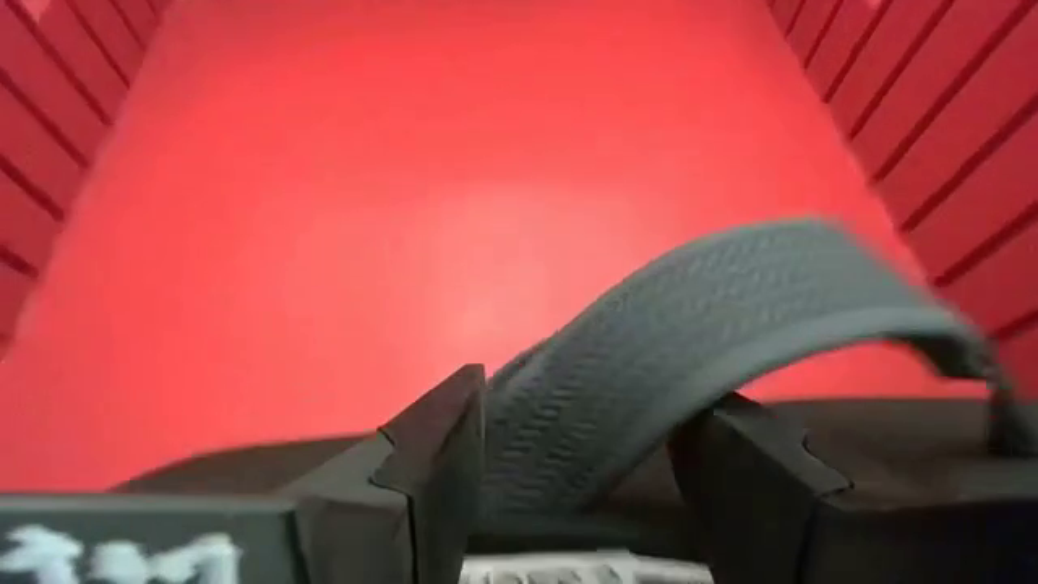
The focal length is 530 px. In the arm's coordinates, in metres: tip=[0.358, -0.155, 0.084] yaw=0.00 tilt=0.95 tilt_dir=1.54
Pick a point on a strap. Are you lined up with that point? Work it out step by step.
Strap: at (766, 294)
Going straight down, the gripper lands at: (571, 382)
Error right in the image ≈ 0.029 m
Error up in the image ≈ 0.003 m
Image right, in the arm's axes = (cos(yaw), sin(yaw)) = (cos(0.00), sin(0.00)) = (1.000, 0.000)
Image up, in the arm's axes = (-sin(yaw), cos(yaw)) = (0.000, 1.000)
Move = error right × image right + error up × image up = 0.029 × (1.000, 0.000) + 0.003 × (0.000, 1.000) = (0.029, 0.003) m
Target = tip + move = (0.358, -0.155) + (0.029, 0.003) = (0.387, -0.152) m
Distance to move = √(0.029² + 0.003²) = 0.029 m
Lined up (within 0.02 m)? 0.029 ≥ 0.02, so no
